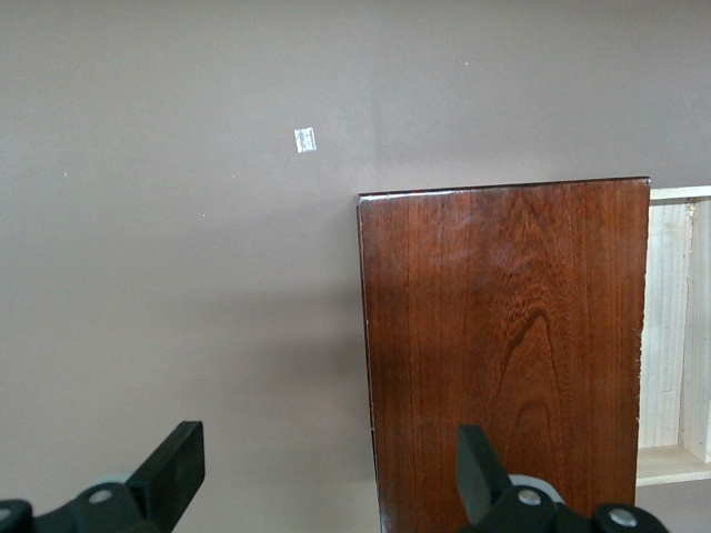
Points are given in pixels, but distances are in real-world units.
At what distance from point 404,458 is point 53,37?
2.099ft

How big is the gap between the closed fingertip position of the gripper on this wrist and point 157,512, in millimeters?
65

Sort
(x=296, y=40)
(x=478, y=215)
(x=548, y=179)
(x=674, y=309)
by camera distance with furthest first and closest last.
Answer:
(x=548, y=179) → (x=296, y=40) → (x=674, y=309) → (x=478, y=215)

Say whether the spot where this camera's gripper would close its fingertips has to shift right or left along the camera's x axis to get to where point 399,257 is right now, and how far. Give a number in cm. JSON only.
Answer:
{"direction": "right", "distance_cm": 4.5}

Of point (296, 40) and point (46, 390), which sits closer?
point (296, 40)

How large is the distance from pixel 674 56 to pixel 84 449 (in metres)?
0.975

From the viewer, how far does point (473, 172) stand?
0.572 meters

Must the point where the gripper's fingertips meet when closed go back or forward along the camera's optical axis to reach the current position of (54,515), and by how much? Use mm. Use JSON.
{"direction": "back", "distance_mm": 58}

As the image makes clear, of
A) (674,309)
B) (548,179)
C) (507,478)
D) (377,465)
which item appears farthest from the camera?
(548,179)

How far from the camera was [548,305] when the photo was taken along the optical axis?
15.28 inches

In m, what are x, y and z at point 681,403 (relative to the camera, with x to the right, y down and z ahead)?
(0.386, 0.158, 0.510)

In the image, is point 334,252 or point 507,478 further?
point 334,252

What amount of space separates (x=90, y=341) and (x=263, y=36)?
0.471 meters

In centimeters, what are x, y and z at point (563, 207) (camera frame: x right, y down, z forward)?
(17.9, -5.6, 37.4)

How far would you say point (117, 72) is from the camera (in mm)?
537

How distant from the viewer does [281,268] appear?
58.6 centimetres

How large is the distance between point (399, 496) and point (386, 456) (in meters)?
0.045

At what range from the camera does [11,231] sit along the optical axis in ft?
1.855

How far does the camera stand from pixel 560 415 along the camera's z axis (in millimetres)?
407

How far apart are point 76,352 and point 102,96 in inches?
13.68

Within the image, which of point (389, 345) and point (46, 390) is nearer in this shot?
point (389, 345)

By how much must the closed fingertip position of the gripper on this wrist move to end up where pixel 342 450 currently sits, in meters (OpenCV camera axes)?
(-0.014, 0.202, 0.470)

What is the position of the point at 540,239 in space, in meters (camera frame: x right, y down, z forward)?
(0.160, -0.028, 0.378)

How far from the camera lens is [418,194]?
368 mm

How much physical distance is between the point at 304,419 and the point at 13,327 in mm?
421

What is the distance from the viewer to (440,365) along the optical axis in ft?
1.292

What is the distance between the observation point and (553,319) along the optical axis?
391 mm
